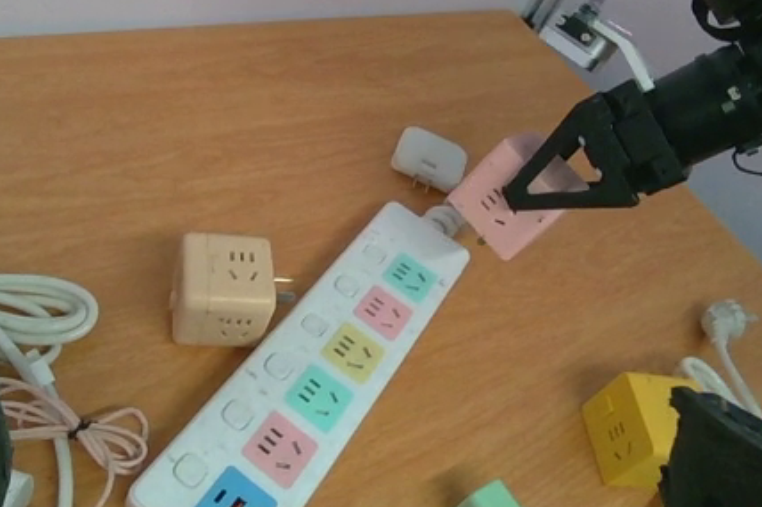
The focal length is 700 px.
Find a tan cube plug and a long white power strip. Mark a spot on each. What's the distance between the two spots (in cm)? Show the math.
Tan cube plug: pixel (223, 296), depth ≈ 42.1 cm
Long white power strip: pixel (232, 482), depth ≈ 37.3 cm
Offset in the image plane ≈ 9.4 cm
Depth offset = 42.1 - 37.3 = 4.8 cm
Straight-line distance = sqrt(offset in the image plane^2 + depth offset^2) = sqrt(9.4^2 + 4.8^2) = 10.6 cm
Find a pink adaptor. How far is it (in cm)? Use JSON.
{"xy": [508, 232], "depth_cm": 46.9}
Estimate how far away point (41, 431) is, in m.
0.368
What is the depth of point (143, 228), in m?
0.508
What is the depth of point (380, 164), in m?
0.633
